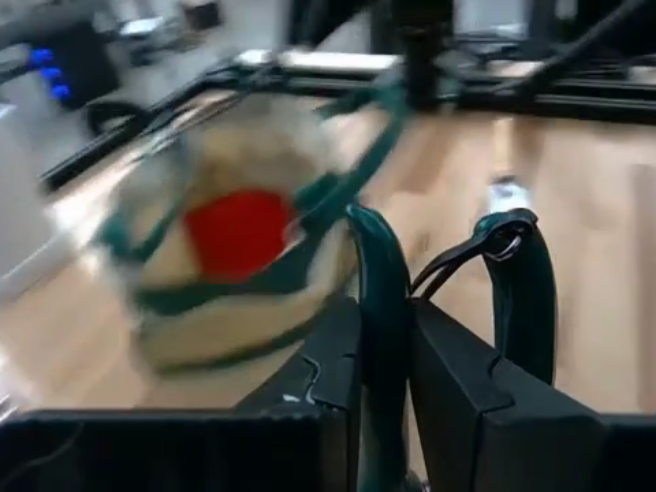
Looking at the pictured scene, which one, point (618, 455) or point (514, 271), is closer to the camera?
point (618, 455)

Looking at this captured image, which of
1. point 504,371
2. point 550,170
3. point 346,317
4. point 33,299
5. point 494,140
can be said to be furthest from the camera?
point 494,140

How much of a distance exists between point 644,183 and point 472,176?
0.173 metres

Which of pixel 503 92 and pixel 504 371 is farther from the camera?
pixel 503 92

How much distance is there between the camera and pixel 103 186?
58.3cm

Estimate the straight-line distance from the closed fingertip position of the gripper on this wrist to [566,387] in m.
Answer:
0.242

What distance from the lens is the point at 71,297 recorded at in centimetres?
41.9

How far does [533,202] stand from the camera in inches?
17.65

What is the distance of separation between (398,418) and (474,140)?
52.9cm

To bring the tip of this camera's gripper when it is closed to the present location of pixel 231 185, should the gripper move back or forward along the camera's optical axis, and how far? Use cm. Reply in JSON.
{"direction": "forward", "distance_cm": 20.5}

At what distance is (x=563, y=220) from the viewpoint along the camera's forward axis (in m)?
0.420

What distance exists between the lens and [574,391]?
0.285m

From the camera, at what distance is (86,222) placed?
51.8 centimetres

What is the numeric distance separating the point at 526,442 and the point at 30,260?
484 mm

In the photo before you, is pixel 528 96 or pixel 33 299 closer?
pixel 33 299

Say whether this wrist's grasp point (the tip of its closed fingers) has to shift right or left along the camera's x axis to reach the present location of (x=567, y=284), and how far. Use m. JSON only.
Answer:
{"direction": "right", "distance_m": 0.184}

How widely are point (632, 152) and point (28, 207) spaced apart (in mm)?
636

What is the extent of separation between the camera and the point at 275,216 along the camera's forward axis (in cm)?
31.6

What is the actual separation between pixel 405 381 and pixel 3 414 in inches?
14.02

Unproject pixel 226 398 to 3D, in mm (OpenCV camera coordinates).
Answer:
(-70, 106, 308)

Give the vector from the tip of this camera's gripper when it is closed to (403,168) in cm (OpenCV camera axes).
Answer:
(7.8, -11.3, 42.3)

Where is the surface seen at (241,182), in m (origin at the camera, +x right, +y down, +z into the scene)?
(-0.061, -0.045, 0.316)

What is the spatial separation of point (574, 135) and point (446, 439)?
574 mm

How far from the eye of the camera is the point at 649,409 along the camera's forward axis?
26.8 centimetres

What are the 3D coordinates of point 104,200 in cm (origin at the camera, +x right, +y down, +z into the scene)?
(-27.6, -5.7, 55.4)

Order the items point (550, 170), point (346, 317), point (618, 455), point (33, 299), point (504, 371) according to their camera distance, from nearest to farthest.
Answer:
point (618, 455)
point (504, 371)
point (346, 317)
point (33, 299)
point (550, 170)

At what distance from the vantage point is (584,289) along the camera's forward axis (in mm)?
352
